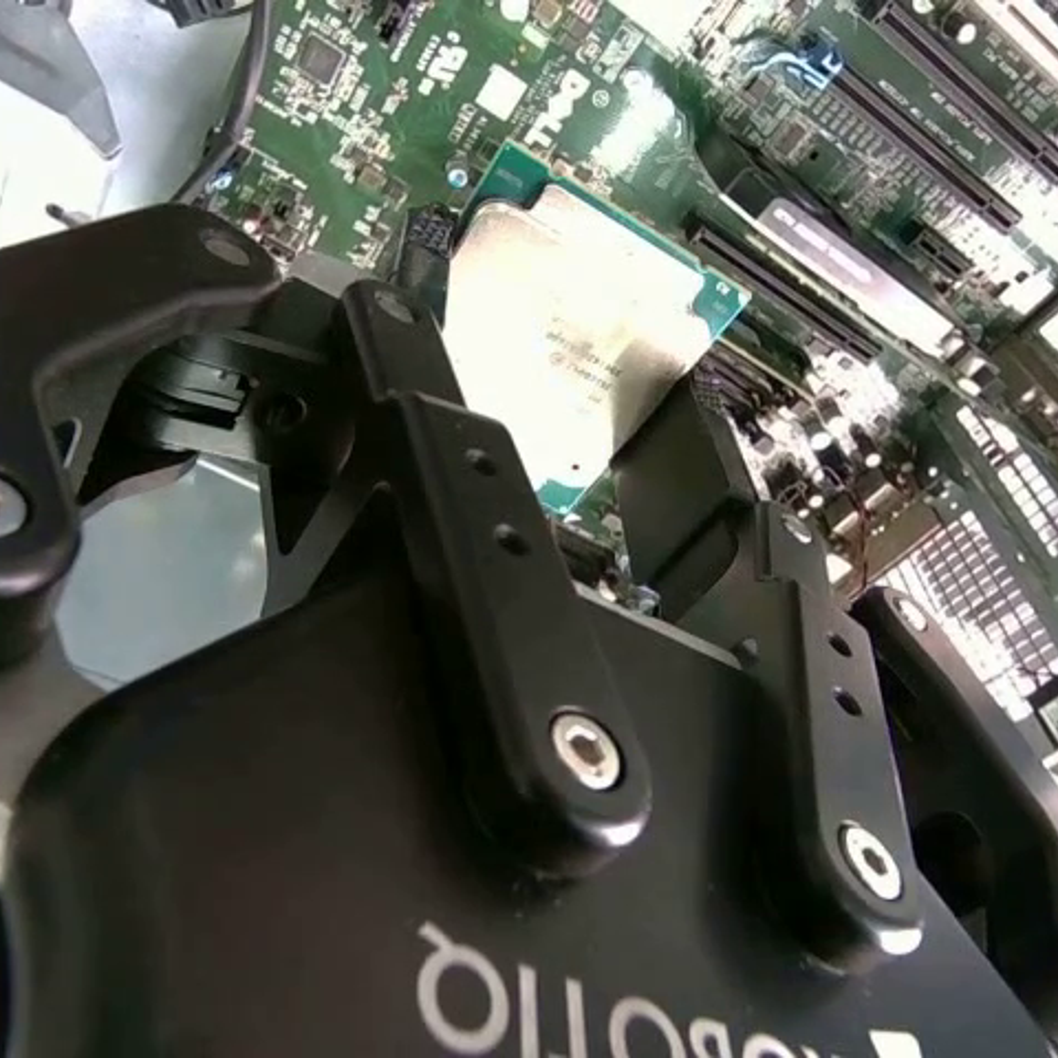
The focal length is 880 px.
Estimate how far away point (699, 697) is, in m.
0.094
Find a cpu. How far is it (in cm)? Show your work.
Pixel: (567, 311)
Edges: (449, 267), (655, 404)
Span in the image = sqrt((655 - 449)^2 + (404 - 267)^2) = 247 px
Physical span ≈ 4.7 cm
Distance from the camera = focal length * physical span / span in the image = 880 * 4.7 / 247 = 16.7 cm
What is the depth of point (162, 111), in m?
0.293
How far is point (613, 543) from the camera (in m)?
0.404
